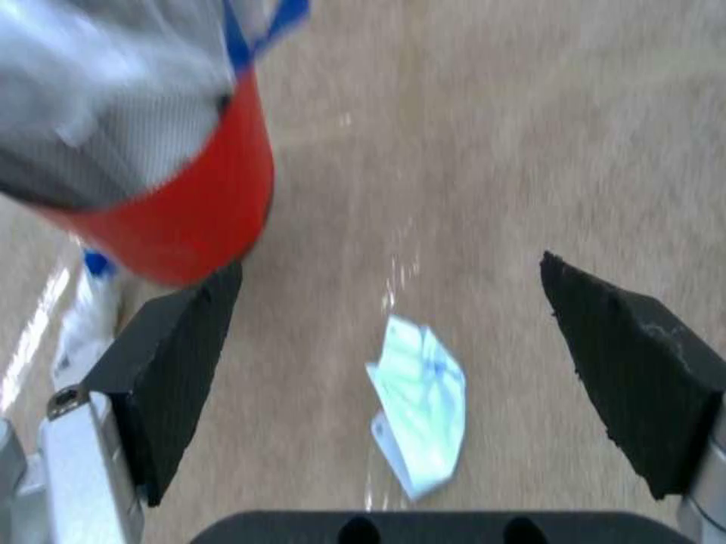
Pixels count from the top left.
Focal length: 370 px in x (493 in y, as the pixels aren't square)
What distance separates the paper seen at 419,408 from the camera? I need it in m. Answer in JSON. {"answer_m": 0.325}
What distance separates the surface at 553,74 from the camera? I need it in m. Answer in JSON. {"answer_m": 0.465}
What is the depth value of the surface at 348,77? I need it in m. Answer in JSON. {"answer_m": 0.579}
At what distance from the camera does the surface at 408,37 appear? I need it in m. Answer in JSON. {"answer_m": 0.576}
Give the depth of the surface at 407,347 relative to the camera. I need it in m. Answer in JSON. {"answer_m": 0.362}
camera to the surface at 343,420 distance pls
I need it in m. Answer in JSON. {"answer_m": 0.366}
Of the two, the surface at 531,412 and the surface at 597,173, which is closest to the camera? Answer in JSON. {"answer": "surface at 531,412"}
